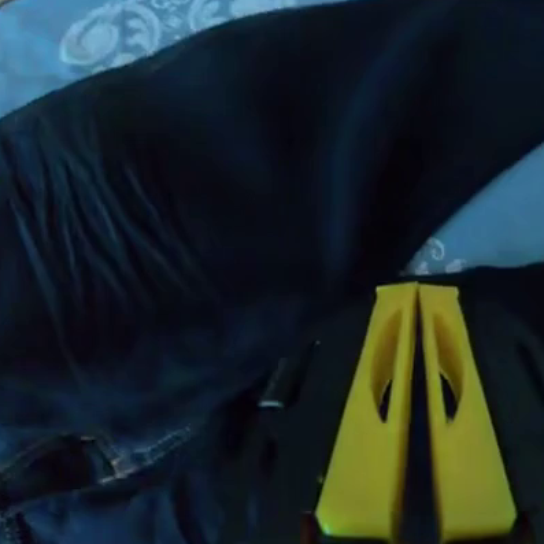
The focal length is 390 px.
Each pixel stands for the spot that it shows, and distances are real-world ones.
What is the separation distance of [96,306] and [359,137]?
234 millimetres

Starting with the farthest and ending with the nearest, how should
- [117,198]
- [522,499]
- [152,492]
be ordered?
1. [117,198]
2. [152,492]
3. [522,499]

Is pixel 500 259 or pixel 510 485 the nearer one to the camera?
pixel 510 485

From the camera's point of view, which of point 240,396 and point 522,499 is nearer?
point 522,499

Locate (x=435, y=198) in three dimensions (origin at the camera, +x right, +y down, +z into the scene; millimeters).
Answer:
(129, -63, 291)

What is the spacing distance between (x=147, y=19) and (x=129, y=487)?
450 mm

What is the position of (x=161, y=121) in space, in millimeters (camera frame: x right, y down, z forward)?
(-97, -121, 312)

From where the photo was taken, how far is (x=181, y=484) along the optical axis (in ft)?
0.69

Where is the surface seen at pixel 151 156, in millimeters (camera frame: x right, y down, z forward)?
(-99, -89, 303)

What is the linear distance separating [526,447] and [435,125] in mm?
318

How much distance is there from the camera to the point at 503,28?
361 mm

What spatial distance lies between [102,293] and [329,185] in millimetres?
180

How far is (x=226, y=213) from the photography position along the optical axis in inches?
11.21

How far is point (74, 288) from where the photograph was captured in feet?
0.88

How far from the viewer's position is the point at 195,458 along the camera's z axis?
0.706 feet

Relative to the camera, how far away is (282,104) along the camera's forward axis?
31.5cm

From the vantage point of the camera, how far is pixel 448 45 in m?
0.34

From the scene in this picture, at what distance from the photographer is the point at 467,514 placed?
0.174 ft

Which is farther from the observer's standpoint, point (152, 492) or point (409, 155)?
point (409, 155)

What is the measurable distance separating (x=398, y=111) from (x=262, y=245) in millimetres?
170

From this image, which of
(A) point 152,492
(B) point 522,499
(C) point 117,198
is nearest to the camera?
(B) point 522,499

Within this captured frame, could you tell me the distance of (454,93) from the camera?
1.065 feet

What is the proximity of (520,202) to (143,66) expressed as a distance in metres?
0.37
